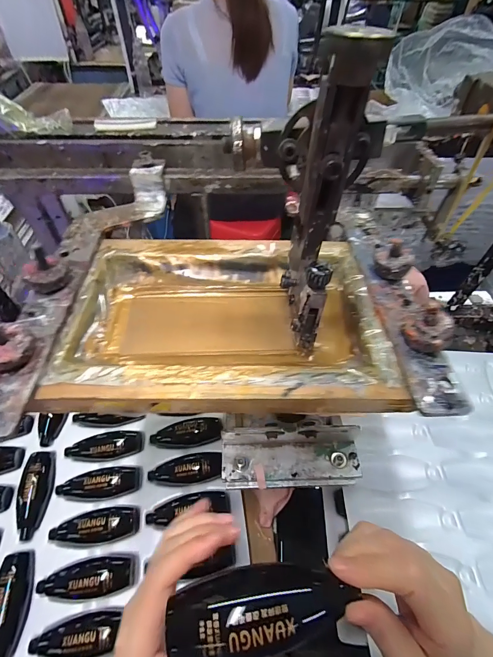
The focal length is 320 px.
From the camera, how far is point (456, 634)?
0.554ft

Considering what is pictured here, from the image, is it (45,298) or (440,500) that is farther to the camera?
(440,500)

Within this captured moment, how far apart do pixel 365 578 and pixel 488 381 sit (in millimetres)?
448

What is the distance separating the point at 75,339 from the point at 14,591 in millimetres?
344

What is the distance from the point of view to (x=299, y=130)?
6.97 inches

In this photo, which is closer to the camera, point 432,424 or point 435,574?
point 435,574

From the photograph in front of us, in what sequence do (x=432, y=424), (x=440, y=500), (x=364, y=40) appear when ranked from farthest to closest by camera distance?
(x=432, y=424), (x=440, y=500), (x=364, y=40)

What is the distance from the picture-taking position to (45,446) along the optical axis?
1.516 ft

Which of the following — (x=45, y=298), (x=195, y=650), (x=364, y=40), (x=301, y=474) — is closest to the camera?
(x=364, y=40)

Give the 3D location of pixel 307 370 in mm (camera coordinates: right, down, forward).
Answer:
(40, 28, 210)

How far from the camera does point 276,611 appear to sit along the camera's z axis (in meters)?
0.16

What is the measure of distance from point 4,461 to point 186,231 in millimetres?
436

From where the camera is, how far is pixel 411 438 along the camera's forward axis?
1.411 ft

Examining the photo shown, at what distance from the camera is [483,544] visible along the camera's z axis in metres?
0.35

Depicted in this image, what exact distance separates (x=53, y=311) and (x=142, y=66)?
74.38 inches

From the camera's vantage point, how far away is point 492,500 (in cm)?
38.0

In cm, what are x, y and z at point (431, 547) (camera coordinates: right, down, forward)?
(20.5, 24.2, 35.4)

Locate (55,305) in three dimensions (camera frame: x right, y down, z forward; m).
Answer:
(-0.141, -0.017, 0.236)

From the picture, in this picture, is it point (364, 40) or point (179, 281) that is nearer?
point (364, 40)

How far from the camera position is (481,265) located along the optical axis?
1.928 feet

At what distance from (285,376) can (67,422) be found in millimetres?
421

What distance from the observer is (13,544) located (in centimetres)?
39.3

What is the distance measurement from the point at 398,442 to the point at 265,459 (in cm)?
21.2
